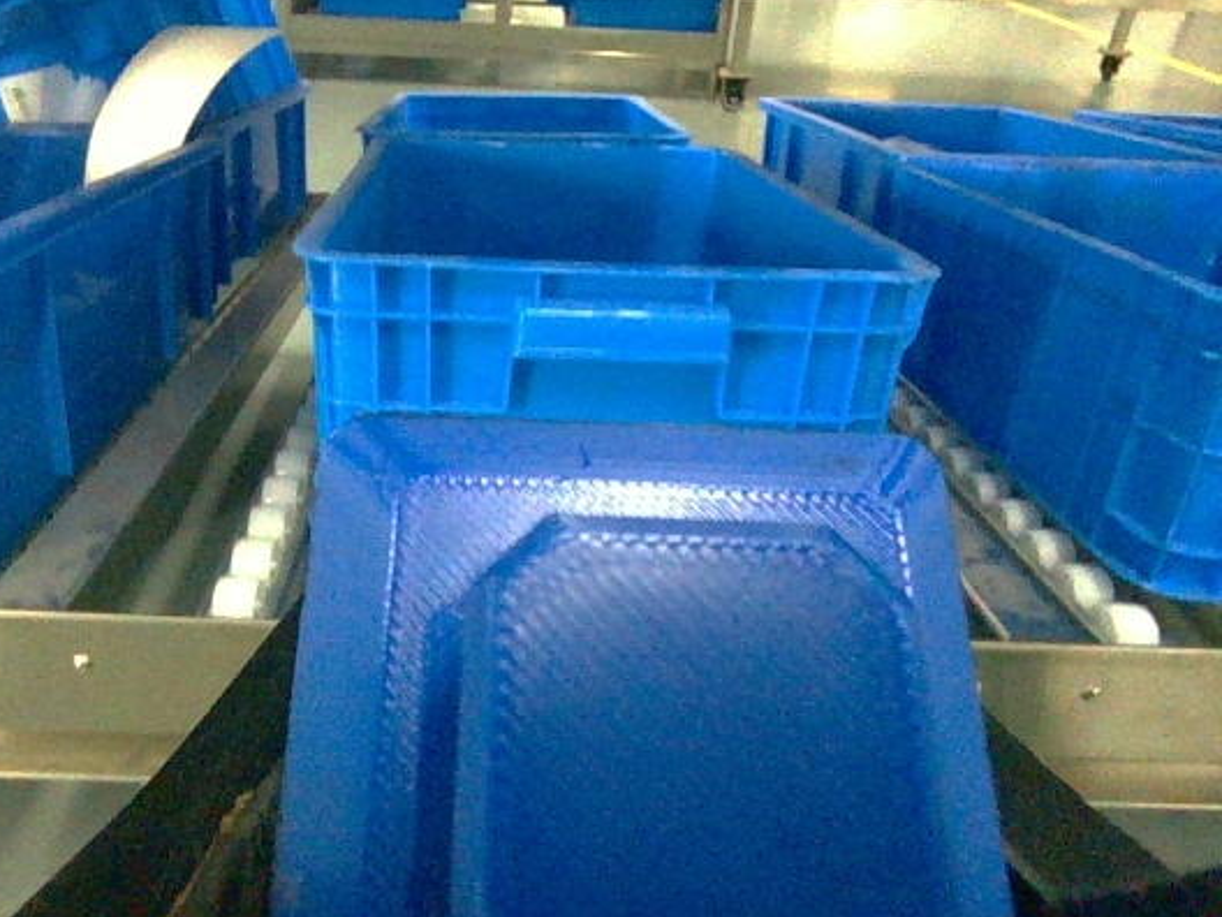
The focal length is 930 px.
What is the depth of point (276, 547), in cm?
52.5
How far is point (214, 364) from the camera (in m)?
0.71
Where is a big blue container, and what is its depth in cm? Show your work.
Location: (498, 281)
Opposite edges: (311, 287), (929, 284)
Apparent size = sqrt((929 - 311)**2 + (287 - 284)**2) = 618 px
Actual size ~ 30.1 cm
Distance from the camera = focal length * actual size / apparent size = 930 * 30.1 / 618 = 45.3 cm
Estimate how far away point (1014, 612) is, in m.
0.45
